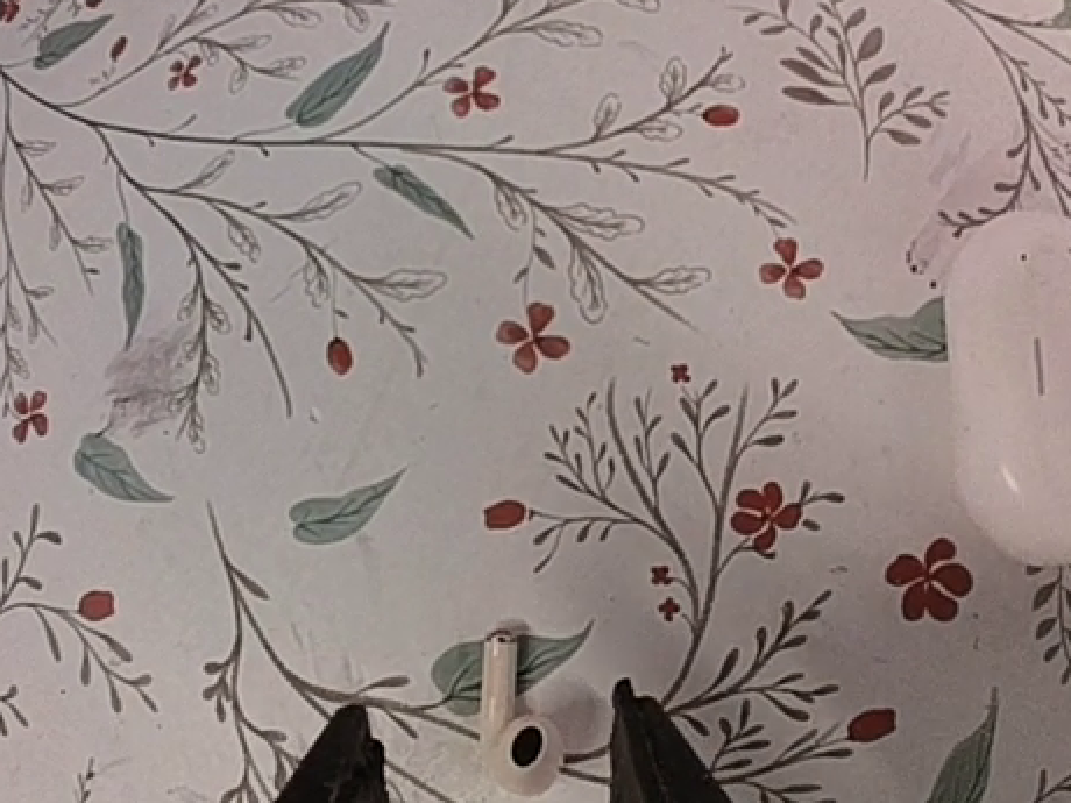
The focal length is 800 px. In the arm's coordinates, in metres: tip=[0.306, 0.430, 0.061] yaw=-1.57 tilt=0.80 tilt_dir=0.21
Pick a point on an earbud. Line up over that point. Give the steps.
Earbud: pixel (520, 745)
Spot straight below the gripper: (551, 688)
Error right in the image ≈ -0.004 m
Error up in the image ≈ -0.010 m
Image right, in the arm's axes = (cos(yaw), sin(yaw)) = (cos(-1.57), sin(-1.57)) = (0.001, -1.000)
Image up, in the arm's axes = (-sin(yaw), cos(yaw)) = (1.000, 0.001)
Move = error right × image right + error up × image up = -0.004 × (0.001, -1.000) + (-0.010) × (1.000, 0.001) = (-0.010, 0.004) m
Goal = tip + move = (0.306, 0.430) + (-0.010, 0.004) = (0.296, 0.434) m
Distance to move = √((-0.010)² + 0.004²) = 0.011 m
Lined up before the move (within 0.02 m)? 0.011 < 0.02, so yes
